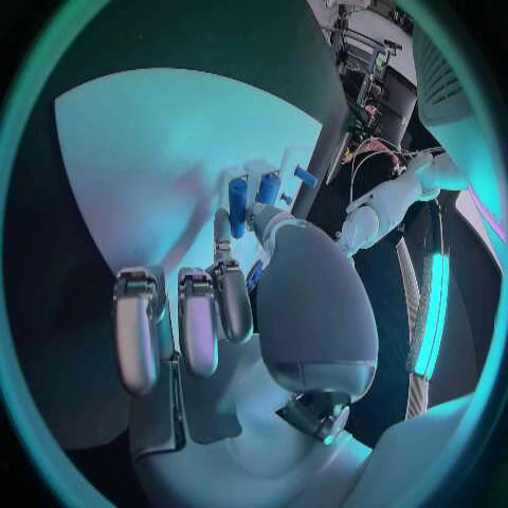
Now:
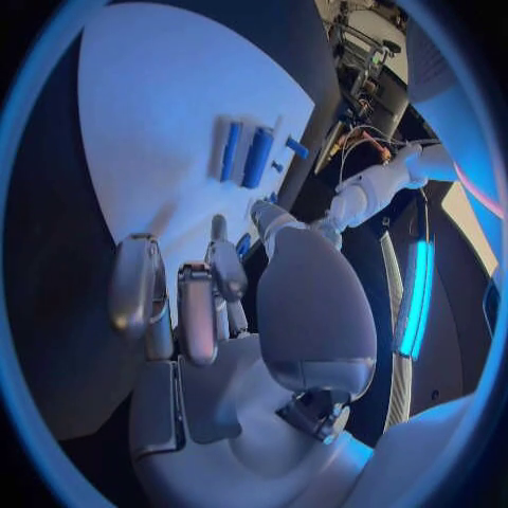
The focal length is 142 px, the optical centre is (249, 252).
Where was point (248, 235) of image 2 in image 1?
[260, 262]
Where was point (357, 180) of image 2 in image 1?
[368, 199]
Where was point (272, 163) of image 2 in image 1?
[280, 197]
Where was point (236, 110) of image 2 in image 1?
[240, 159]
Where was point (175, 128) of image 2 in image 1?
[179, 195]
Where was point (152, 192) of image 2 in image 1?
[164, 253]
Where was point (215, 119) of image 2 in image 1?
[219, 174]
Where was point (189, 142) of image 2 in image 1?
[195, 203]
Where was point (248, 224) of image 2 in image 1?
[259, 253]
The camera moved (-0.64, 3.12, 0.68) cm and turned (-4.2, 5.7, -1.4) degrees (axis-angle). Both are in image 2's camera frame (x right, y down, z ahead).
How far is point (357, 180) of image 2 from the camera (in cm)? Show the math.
Match in image 1: (368, 199)
Lens distortion: too large to triangulate
Depth by eye ≈ 32.7 cm
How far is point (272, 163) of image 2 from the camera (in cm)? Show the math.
Match in image 1: (280, 197)
Lens distortion: too large to triangulate
Depth by eye ≈ 24.0 cm
